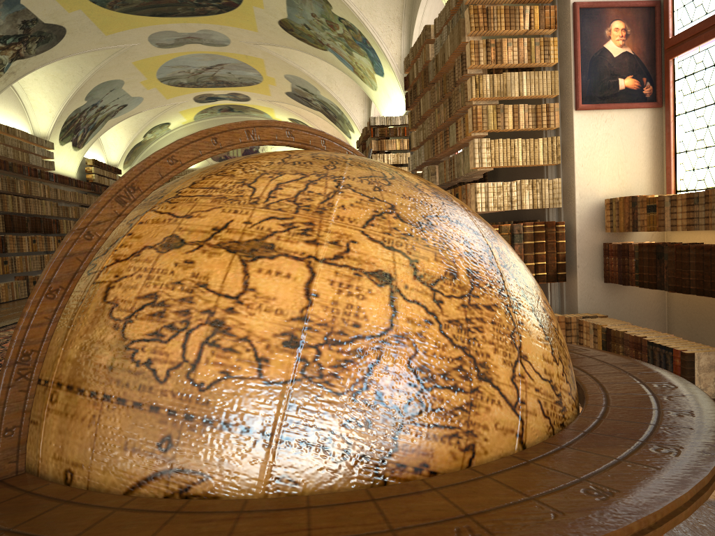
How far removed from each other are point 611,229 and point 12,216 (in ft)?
54.5

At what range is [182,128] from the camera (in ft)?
99.7

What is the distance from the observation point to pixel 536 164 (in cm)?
590

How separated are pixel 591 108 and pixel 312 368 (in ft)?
19.5

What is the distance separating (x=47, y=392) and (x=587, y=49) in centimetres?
617

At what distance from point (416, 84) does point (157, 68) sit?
1561 centimetres

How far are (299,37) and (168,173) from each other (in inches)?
683

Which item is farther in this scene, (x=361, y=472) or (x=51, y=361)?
(x=51, y=361)

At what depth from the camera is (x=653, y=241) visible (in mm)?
6064

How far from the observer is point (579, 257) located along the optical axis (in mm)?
6006

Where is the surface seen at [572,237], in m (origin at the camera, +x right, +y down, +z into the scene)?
(2.11, -0.42, 6.06)

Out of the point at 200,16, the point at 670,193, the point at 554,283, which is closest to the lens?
the point at 670,193

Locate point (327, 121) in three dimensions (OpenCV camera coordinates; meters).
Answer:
(-1.21, -6.50, 25.24)

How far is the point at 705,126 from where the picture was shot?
5.36 metres

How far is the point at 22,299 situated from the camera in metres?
16.8

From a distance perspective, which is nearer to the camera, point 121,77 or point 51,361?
point 51,361

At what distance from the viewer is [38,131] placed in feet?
67.3

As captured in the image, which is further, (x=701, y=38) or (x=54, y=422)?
(x=701, y=38)

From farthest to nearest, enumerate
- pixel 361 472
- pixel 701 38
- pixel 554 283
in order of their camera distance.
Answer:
pixel 554 283 → pixel 701 38 → pixel 361 472

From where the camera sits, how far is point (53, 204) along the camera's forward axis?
20.2m

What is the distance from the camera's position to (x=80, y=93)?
20.3 metres

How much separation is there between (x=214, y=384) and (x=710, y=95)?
19.2 feet

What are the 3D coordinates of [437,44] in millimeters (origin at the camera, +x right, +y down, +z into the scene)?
(962, -2842, 7450)
